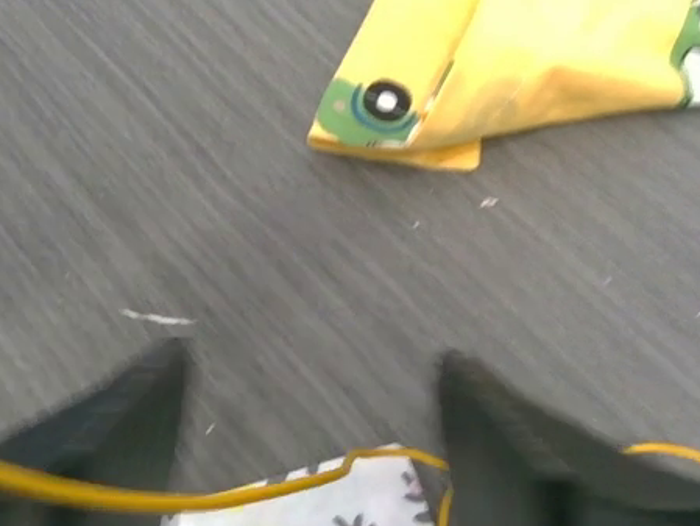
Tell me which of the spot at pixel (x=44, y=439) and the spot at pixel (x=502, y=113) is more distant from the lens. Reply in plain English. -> The spot at pixel (x=502, y=113).
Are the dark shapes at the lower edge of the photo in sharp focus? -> No, they are blurry.
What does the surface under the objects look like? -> It is grey with a streaky, wood-grain-like pattern and a few small pale marks.
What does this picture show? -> A yellow, fabric-like item with a green and black printed design and a white item with dark printed marks lie on a grey streaked surface, with blurry dark gripper fingers and a thin yellow-orange cord in front.
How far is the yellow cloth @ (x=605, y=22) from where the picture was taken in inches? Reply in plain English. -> Close to 10 in.
